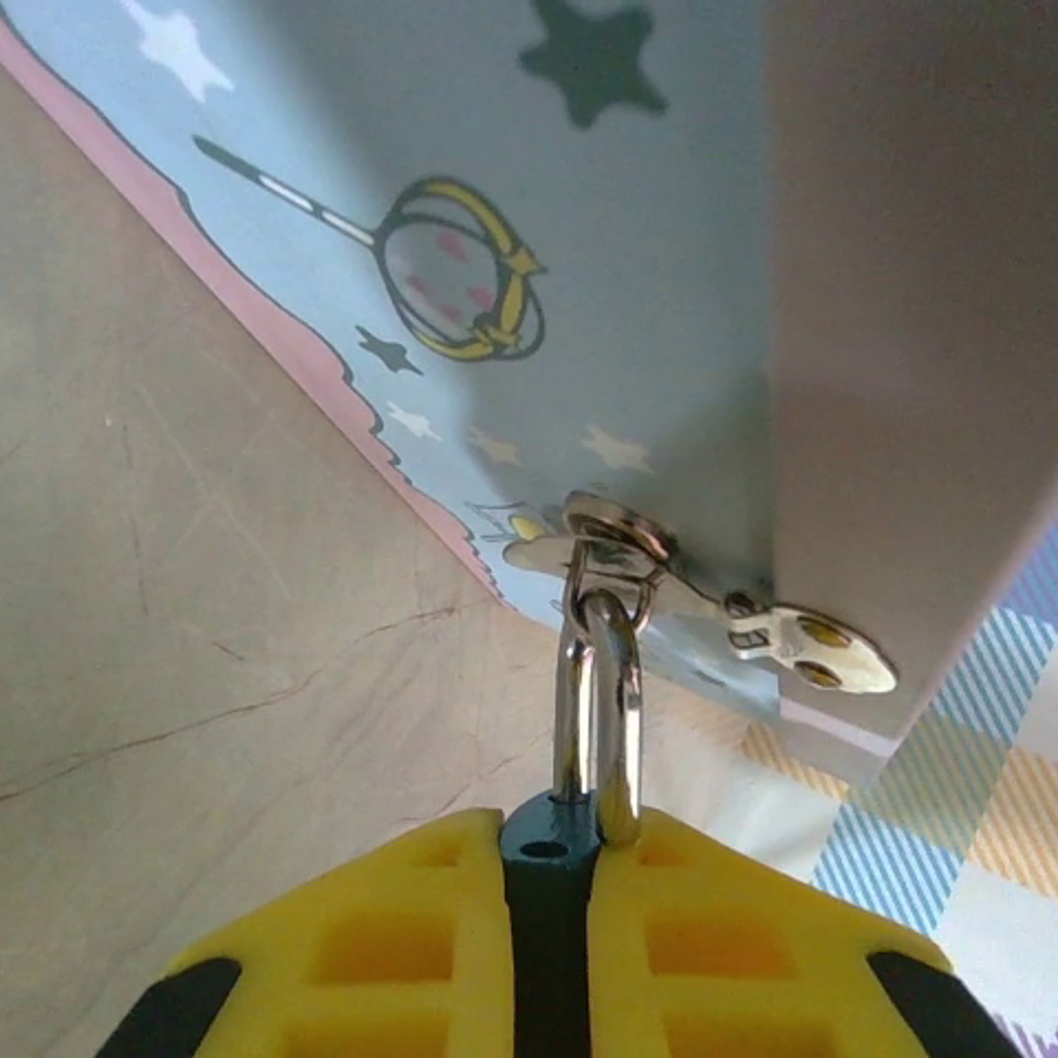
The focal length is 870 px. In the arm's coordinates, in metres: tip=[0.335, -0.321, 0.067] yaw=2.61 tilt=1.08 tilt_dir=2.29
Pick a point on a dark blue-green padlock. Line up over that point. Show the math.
Dark blue-green padlock: at (549, 893)
Going straight down, the gripper lands at: (233, 696)
Error right in the picture ≈ -0.010 m, after correcting for the viewing angle (in raw pixels, the point is right of the landing spot)
Error up in the picture ≈ 0.016 m, after correcting for the viewing angle (in raw pixels, the point is below the landing spot)
Picture right, in the arm's axes = (cos(yaw), sin(yaw)) = (cos(2.61), sin(2.61)) = (-0.862, 0.507)
Picture up, in the arm's axes = (-sin(yaw), cos(yaw)) = (-0.507, -0.862)
Move = error right * picture right + error up * picture up = -0.010 * (-0.862, 0.507) + 0.016 * (-0.507, -0.862) = (0.001, -0.019) m
Target = tip + move = (0.335, -0.321) + (0.001, -0.019) = (0.336, -0.340) m
Length of the move = sqrt(0.001^2 + (-0.019)^2) = 0.019 m
Lined up to begin with (within 0.02 m)? 0.019 < 0.02, so yes
